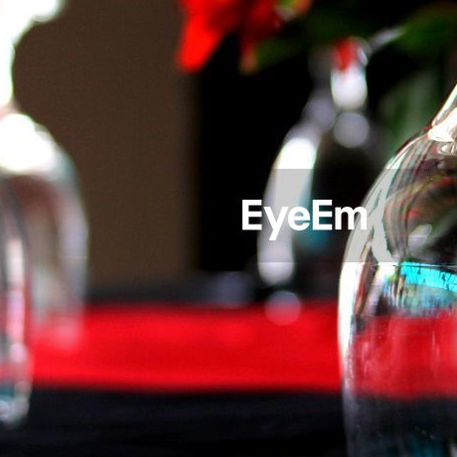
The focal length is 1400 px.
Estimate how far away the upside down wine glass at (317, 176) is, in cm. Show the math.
Endpoints: (369, 45), (274, 294)
Actual size ~ 20.9 cm
Size in pixels = sqrt((369 - 274)**2 + (294 - 45)**2) = 267 px
Distance = focal length * actual size / size in pixels = 1400 * 20.9 / 267 = 109.6 cm
